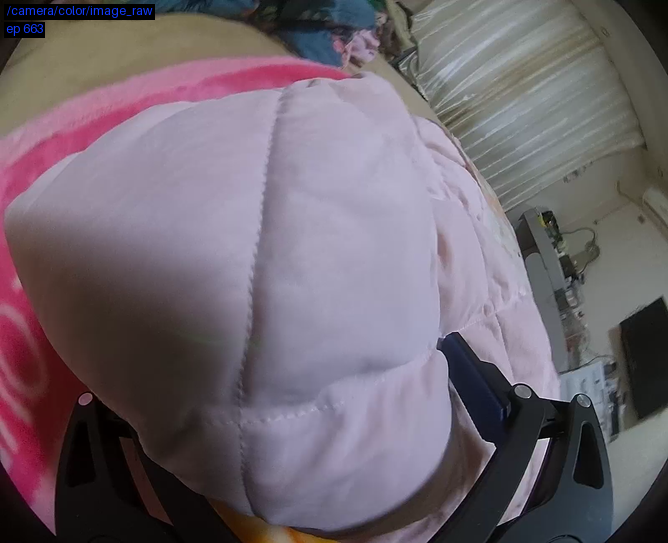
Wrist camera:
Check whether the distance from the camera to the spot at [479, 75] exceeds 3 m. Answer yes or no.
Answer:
No
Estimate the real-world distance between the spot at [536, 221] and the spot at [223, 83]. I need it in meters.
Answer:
2.89 m
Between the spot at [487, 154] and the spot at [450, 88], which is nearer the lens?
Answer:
The spot at [450, 88]
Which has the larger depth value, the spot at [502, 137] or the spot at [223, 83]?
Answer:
The spot at [502, 137]
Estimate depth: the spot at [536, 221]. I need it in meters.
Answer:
2.03 m
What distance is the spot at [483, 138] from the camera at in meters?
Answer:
1.93 m
